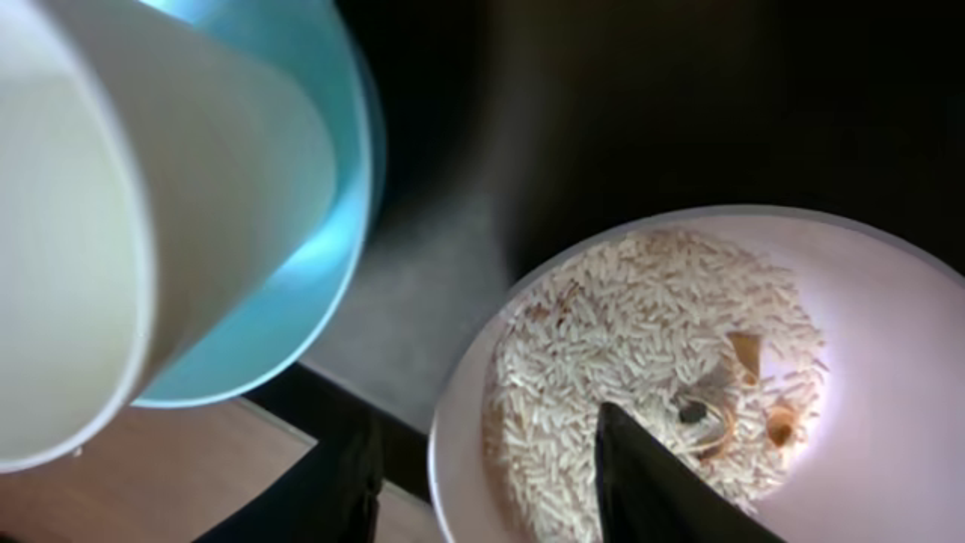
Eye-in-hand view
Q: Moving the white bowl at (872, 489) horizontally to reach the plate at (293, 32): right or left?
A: left
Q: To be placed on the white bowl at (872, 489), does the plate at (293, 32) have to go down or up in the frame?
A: down
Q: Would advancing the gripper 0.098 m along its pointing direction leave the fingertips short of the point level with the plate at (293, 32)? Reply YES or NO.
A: NO.
